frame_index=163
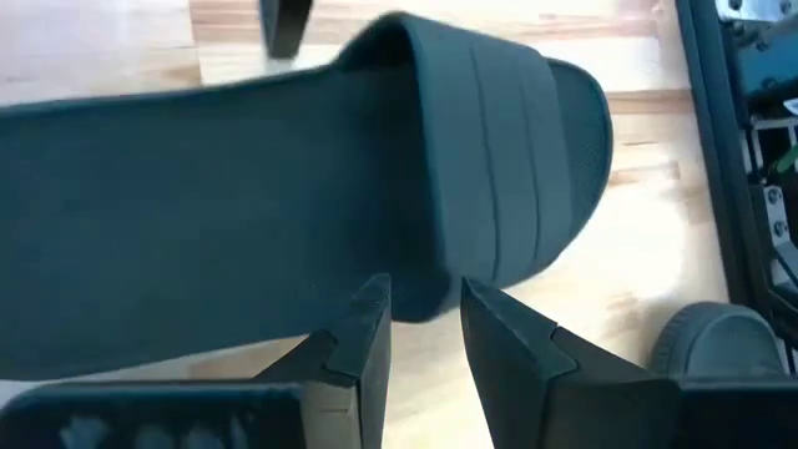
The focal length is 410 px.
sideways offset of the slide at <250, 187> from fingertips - 7 centimeters left
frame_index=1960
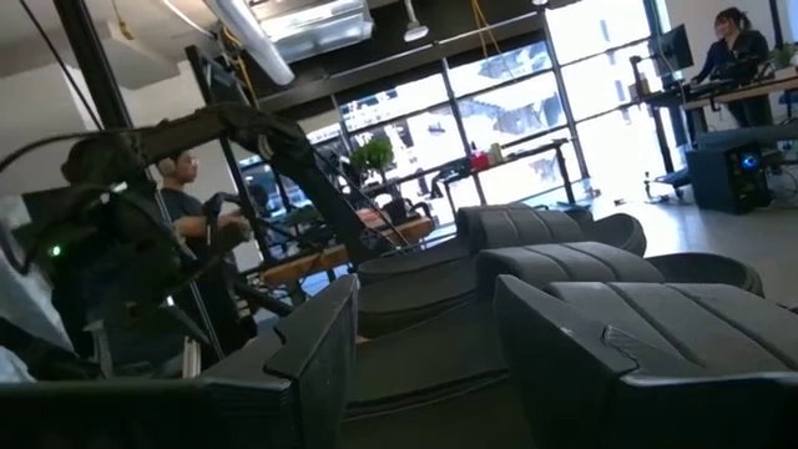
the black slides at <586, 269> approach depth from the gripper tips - 7 centimeters
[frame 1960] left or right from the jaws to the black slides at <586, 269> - right
